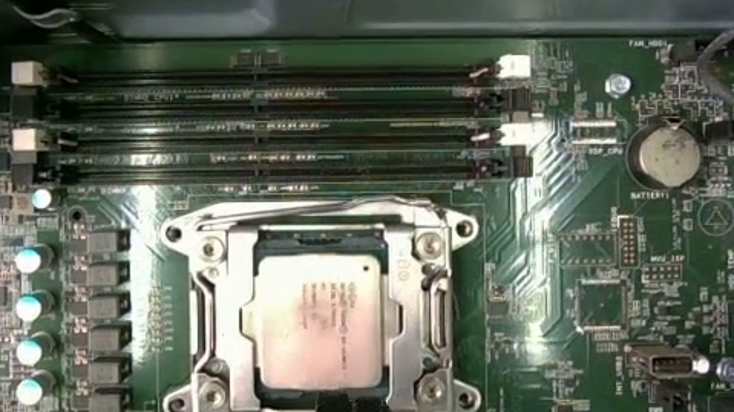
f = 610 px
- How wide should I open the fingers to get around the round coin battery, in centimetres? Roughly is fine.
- 2 centimeters
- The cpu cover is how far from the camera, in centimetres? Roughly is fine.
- 19 centimeters
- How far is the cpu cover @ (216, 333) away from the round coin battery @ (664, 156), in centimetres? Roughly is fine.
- 15 centimeters
